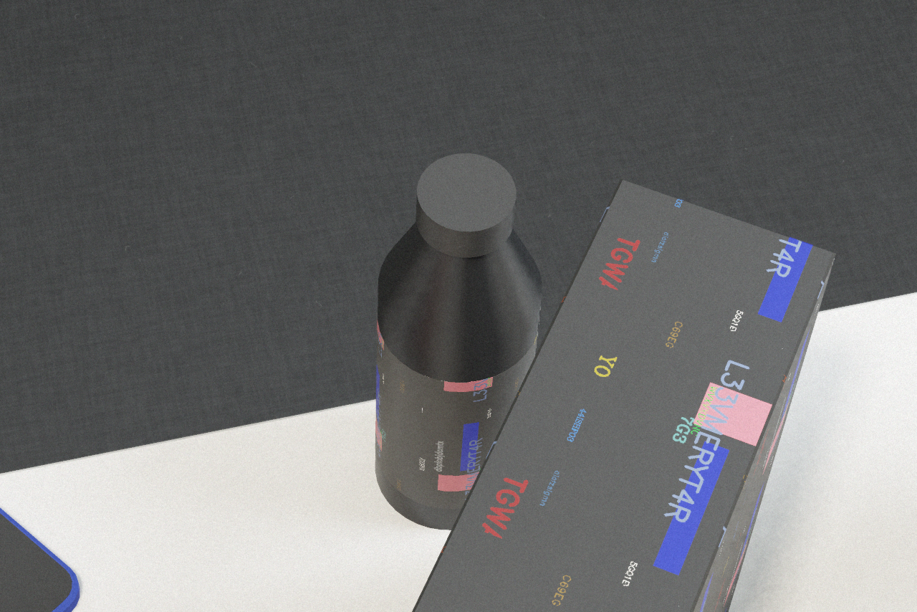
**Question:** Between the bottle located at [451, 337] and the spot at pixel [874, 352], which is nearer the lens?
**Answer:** the bottle located at [451, 337]

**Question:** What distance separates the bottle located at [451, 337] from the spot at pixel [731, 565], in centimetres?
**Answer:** 11.3 centimeters

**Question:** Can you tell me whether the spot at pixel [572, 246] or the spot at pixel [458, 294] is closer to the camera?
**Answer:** the spot at pixel [458, 294]

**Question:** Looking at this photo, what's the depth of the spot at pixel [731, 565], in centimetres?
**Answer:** 64.4 centimeters

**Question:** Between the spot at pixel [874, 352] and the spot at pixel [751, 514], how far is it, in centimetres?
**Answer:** 19.1 centimeters

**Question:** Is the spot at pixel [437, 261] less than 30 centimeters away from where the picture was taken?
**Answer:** no

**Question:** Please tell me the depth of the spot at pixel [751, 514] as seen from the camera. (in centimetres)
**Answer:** 66.0 centimeters

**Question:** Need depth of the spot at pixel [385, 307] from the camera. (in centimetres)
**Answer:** 69.7 centimeters

